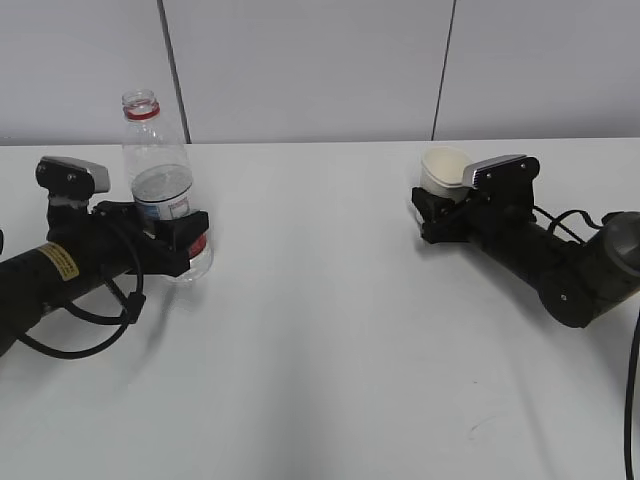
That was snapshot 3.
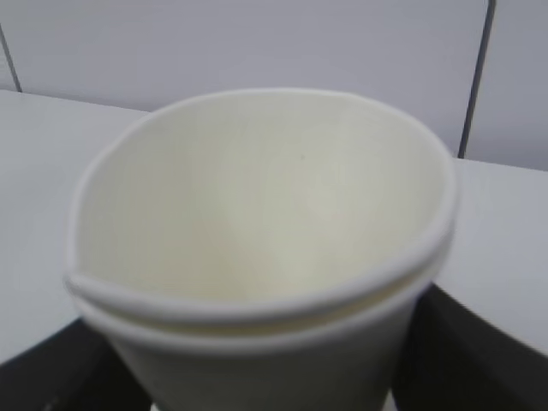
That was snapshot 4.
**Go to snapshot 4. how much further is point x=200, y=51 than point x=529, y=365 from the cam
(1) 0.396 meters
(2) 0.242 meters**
(2) 0.242 meters

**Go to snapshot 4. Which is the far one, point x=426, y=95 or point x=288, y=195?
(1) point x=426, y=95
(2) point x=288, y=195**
(1) point x=426, y=95

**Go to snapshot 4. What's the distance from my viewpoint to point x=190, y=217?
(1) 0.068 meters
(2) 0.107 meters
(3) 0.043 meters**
(2) 0.107 meters

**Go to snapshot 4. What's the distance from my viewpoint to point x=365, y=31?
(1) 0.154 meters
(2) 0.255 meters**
(2) 0.255 meters

